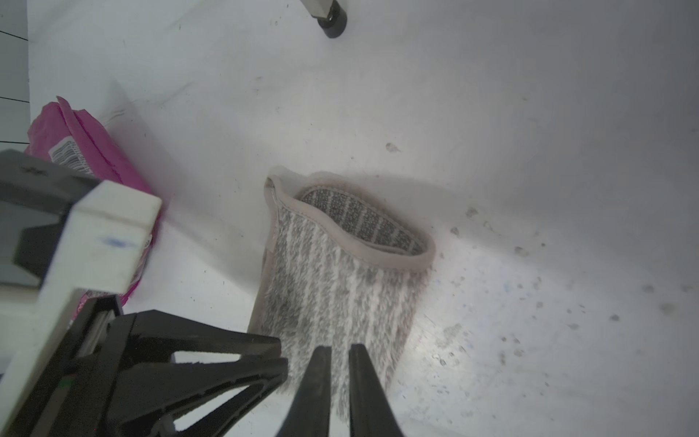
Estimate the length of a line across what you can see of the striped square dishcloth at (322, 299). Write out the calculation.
Actual span ≈ 14.3 cm
Endpoints: (295, 383), (359, 192)
Span in the image = sqrt((359 - 295)^2 + (383 - 192)^2) = 201 px
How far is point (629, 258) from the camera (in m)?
0.114
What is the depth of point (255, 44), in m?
0.180
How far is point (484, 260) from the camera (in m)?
0.138
